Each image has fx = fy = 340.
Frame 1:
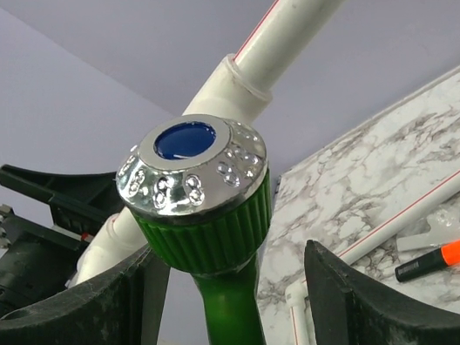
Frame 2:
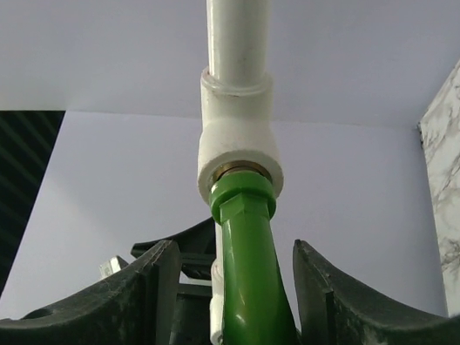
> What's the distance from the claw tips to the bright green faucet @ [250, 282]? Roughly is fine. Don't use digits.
three centimetres
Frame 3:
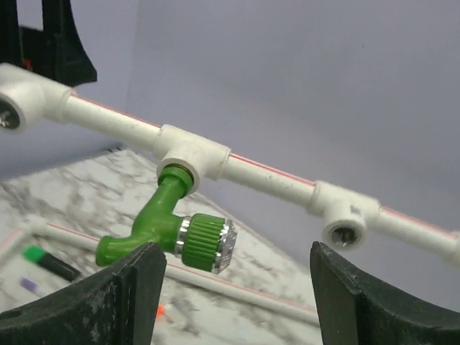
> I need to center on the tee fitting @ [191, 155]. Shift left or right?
left
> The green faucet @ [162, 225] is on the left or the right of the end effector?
left
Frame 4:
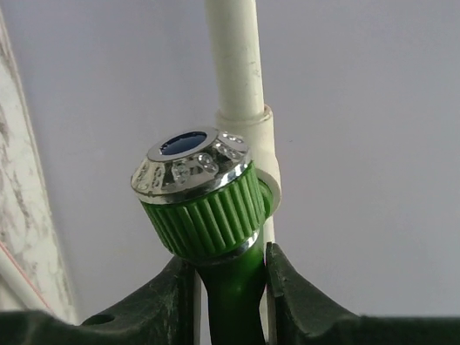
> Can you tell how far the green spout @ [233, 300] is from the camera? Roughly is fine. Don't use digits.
twelve centimetres
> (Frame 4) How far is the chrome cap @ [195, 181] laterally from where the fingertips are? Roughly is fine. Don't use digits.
one centimetre left
